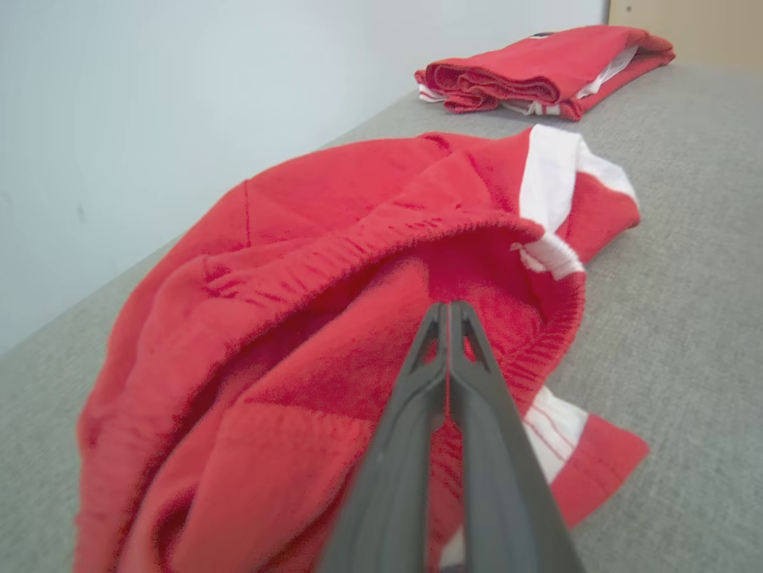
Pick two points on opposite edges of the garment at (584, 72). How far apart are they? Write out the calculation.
True size: about 24.3 cm
Opposite edges: (422, 99), (673, 58)
Size in the image = sqrt((673 - 422)^2 + (99 - 58)^2) = 254 px
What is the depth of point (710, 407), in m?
0.128
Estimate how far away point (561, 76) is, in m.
0.269
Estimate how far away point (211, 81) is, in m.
0.390
